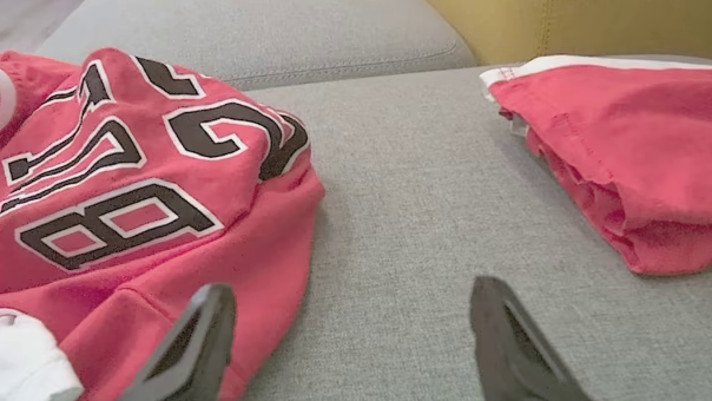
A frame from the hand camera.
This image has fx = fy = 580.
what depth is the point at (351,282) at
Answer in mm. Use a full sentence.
From where the picture was taken, the point at (351,282) is about 237 mm away.
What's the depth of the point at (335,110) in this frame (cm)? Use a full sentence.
From the viewpoint of this photo, the point at (335,110) is 39.2 cm away.
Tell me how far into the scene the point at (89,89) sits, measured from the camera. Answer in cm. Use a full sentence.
The point at (89,89) lies at roughly 24.6 cm from the camera.
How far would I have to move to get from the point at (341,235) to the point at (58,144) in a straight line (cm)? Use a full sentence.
The vector from the point at (341,235) to the point at (58,144) has a length of 12.3 cm.
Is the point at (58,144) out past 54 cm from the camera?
No
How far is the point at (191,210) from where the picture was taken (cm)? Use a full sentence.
The z-distance from the camera to the point at (191,210) is 21.0 cm.
